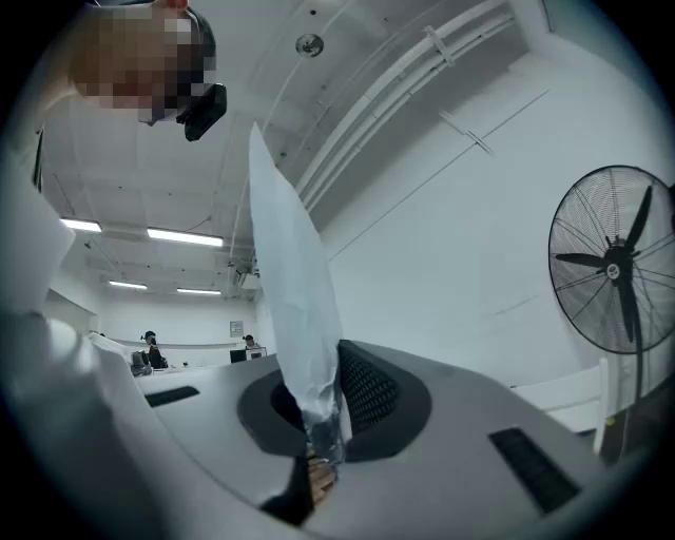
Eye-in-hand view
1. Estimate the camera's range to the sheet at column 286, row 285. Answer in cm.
8.1 cm or so.
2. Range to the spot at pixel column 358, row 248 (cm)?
It's roughly 170.5 cm from the lens.
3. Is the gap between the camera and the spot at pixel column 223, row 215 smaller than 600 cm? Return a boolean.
true
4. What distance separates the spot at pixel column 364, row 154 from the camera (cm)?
Close to 174.2 cm.
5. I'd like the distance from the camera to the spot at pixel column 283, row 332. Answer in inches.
It's about 3.0 in away.
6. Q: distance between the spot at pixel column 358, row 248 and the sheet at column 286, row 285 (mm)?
Around 1655 mm, point to point.
